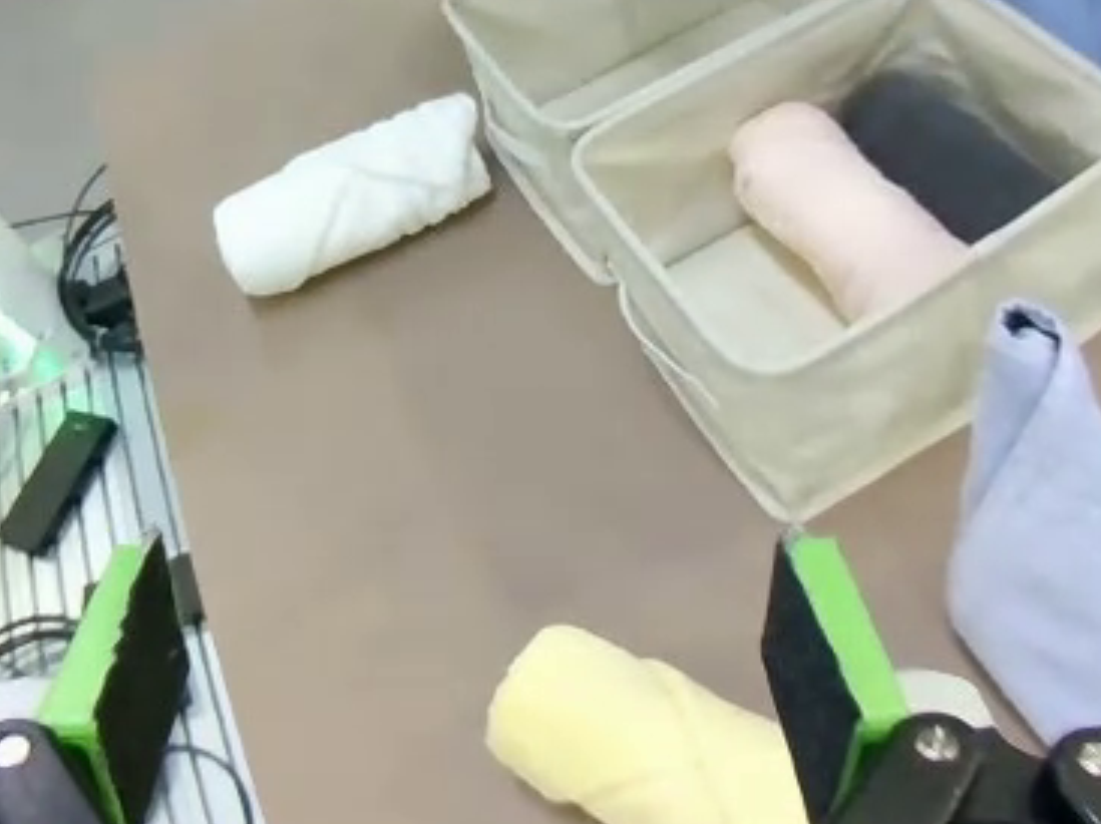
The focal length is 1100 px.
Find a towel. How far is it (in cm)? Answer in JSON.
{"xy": [1066, 605], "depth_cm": 41.0}
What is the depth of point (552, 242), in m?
0.79
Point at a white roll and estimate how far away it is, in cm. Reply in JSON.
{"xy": [377, 184], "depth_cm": 79.4}
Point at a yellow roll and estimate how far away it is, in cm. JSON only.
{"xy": [612, 732], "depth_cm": 46.3}
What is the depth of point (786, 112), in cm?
67.7
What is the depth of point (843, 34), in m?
0.66
